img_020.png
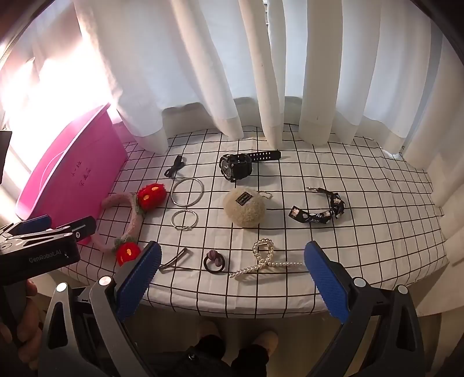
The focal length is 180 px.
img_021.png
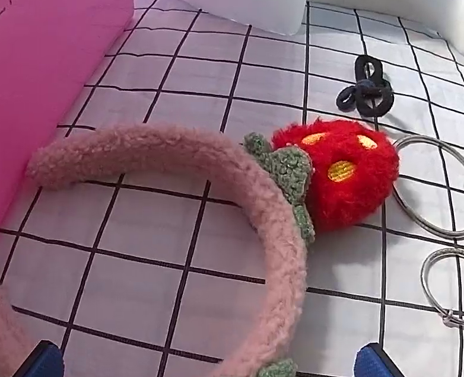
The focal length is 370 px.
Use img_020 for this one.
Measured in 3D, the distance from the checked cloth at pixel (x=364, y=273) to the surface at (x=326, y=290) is 256 mm.
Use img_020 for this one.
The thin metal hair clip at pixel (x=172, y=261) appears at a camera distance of 290 mm.
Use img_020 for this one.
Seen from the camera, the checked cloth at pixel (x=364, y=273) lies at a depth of 233 mm.
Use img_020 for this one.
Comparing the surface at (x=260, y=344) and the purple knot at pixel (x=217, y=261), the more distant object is the surface at (x=260, y=344).
